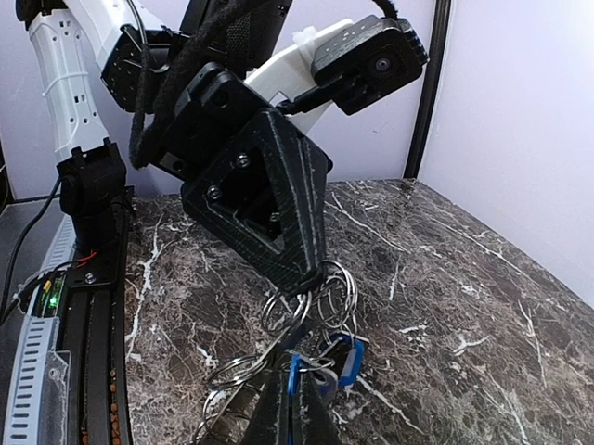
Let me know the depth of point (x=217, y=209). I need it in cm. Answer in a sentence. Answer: From the viewpoint of this photo, point (x=217, y=209) is 14.6 cm away.
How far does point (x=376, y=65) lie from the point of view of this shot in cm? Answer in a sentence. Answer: From the viewpoint of this photo, point (x=376, y=65) is 13.3 cm away.
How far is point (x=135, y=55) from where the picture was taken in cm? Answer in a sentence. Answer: Point (x=135, y=55) lies at roughly 20.8 cm from the camera.
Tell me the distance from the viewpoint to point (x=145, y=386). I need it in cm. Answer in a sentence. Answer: The distance between the camera and point (x=145, y=386) comes out to 24.6 cm.
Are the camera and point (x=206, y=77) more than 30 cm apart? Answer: no
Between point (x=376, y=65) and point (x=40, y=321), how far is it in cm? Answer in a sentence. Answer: In the real scene, point (x=40, y=321) and point (x=376, y=65) are separated by 39.8 cm, point to point.
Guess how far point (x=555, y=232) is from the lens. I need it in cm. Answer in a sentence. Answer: Point (x=555, y=232) appears at a camera distance of 48.2 cm.
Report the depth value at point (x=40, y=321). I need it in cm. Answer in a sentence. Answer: The range from the camera to point (x=40, y=321) is 27.4 cm.
